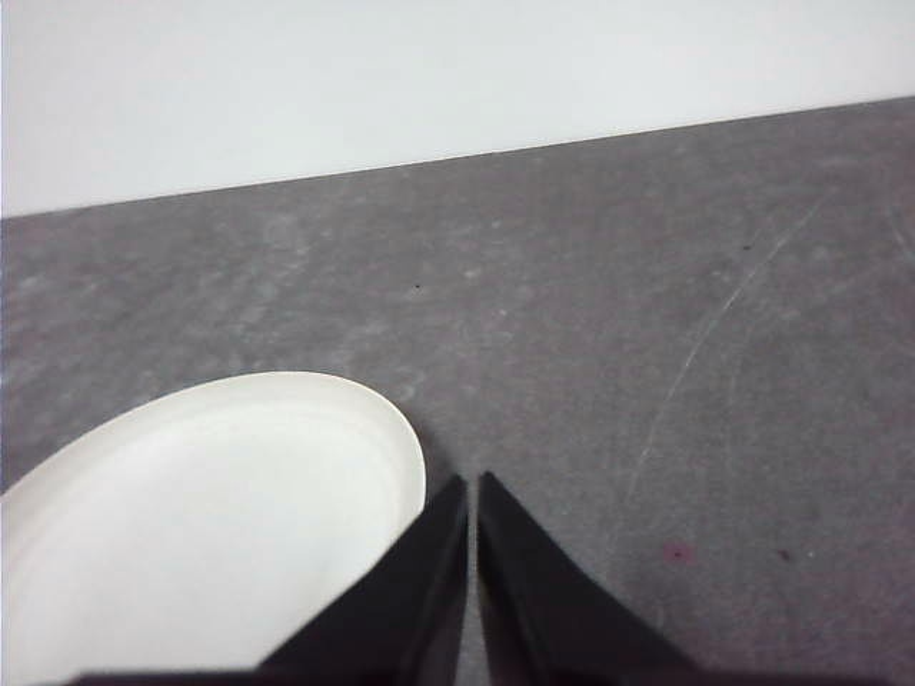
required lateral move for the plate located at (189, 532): left
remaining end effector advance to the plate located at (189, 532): 13.8 centimetres
